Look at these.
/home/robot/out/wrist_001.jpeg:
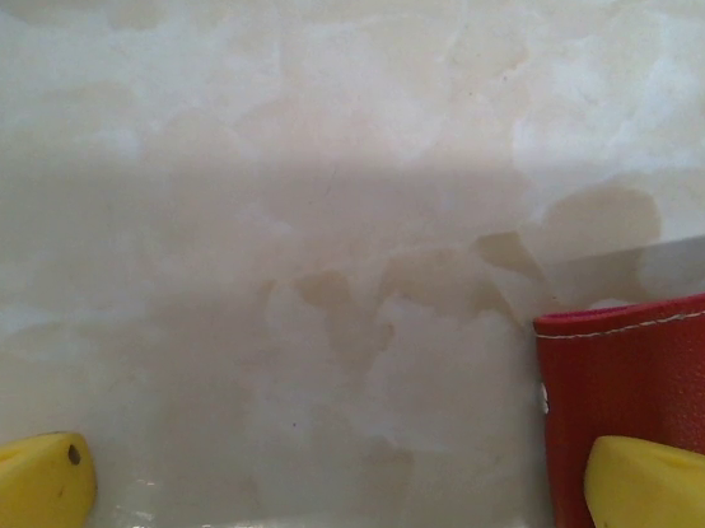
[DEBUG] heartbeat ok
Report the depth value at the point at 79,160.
Looks like 8.9 cm.
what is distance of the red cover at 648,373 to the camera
Somewhere near 9.5 cm.
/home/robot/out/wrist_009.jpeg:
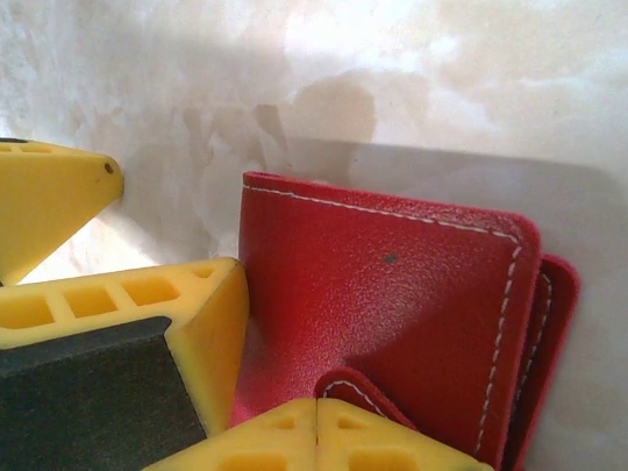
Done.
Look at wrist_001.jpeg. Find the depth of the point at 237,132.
9.2 cm.
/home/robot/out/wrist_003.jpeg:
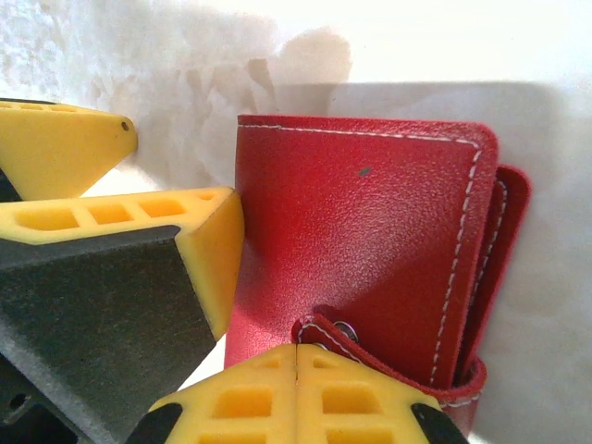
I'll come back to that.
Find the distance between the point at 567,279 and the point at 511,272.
roughly 0.9 cm
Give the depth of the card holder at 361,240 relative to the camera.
Estimated at 8.2 cm.
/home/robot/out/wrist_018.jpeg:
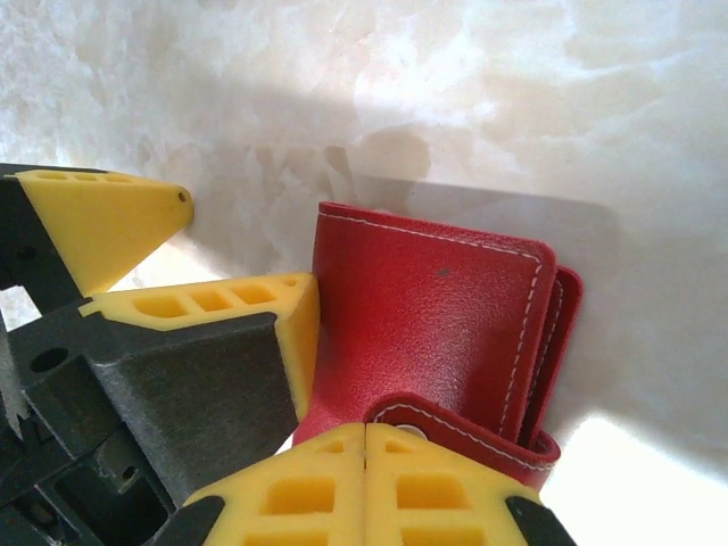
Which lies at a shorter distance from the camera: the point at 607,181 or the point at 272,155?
It's the point at 607,181.
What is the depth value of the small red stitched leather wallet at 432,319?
About 10.5 cm from the camera.
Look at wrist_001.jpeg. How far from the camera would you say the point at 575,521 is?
9.8 cm from the camera.
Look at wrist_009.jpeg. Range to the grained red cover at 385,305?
It's about 8.5 cm away.
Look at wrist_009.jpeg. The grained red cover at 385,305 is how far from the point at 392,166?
Somewhere around 3.0 cm.
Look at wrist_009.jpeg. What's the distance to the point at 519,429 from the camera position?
Looks like 7.9 cm.
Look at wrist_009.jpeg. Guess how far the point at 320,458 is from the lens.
Around 6.7 cm.
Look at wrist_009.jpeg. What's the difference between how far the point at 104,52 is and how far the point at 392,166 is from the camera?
Approximately 8.5 cm.
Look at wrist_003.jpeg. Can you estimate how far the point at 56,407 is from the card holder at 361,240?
About 7.5 cm.
